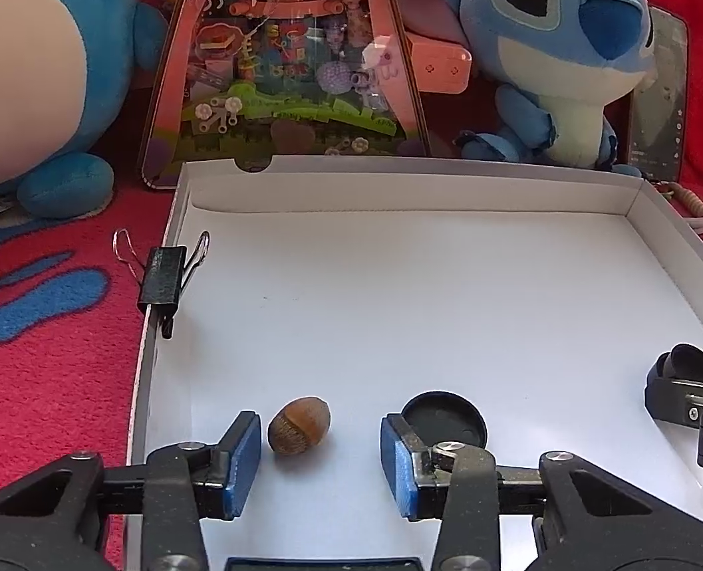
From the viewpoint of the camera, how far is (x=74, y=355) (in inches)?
7.37

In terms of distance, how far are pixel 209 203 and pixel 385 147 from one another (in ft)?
0.363

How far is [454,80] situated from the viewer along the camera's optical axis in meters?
0.297

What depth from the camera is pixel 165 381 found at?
0.562ft

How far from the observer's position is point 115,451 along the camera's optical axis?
0.160 meters

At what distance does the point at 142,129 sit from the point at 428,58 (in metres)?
0.185

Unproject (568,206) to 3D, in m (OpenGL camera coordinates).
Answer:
(0.144, 0.053, -0.305)

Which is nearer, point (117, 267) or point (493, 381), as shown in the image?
point (493, 381)

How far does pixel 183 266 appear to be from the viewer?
18.6 cm

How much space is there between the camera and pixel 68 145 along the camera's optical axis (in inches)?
9.57

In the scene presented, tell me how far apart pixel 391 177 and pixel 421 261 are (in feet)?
0.175

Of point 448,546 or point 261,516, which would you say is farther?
point 261,516

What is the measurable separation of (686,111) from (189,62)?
42.4cm

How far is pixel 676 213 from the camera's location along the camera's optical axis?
0.895 ft

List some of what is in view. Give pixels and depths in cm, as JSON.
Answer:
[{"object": "pink triangular toy box", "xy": [281, 18], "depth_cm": 25.1}, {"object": "white box", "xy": [394, 168], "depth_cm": 27.0}, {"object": "brown acorn", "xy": [298, 425], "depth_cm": 16.0}, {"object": "black round cap", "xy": [445, 421], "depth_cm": 17.9}, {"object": "black binder clip", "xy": [164, 278], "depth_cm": 17.9}]

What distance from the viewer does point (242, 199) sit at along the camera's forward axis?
265mm

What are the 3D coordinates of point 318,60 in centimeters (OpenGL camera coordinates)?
(-1.7, 13.0, -26.6)

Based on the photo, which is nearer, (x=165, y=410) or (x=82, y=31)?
(x=165, y=410)
